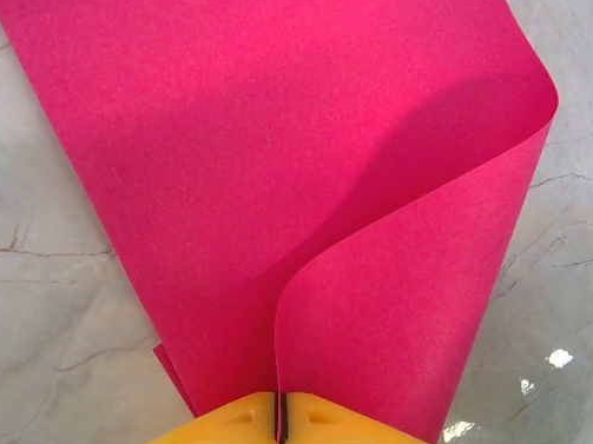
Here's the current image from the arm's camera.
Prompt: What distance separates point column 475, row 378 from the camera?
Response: ~0.116 m

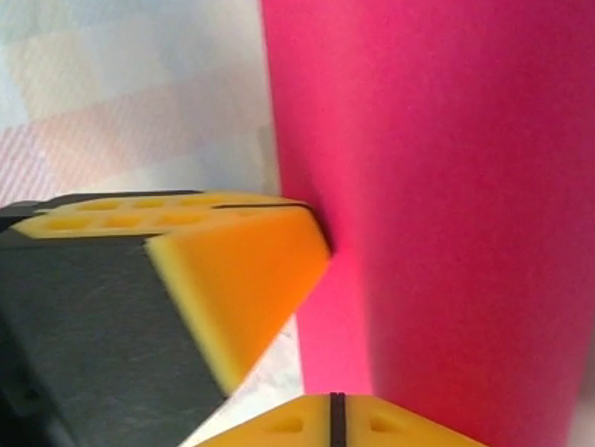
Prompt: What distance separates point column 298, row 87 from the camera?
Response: ~0.118 m

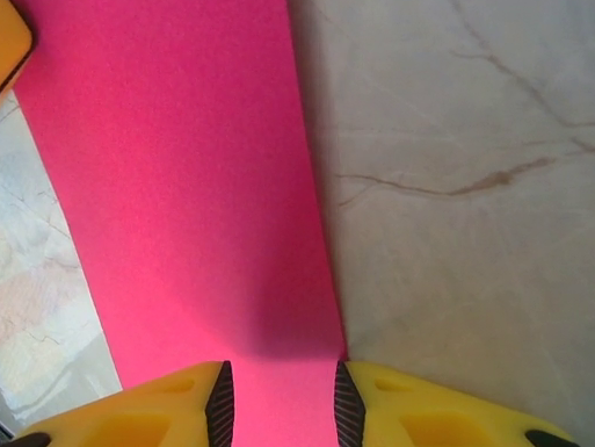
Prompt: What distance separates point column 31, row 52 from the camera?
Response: ~0.106 m

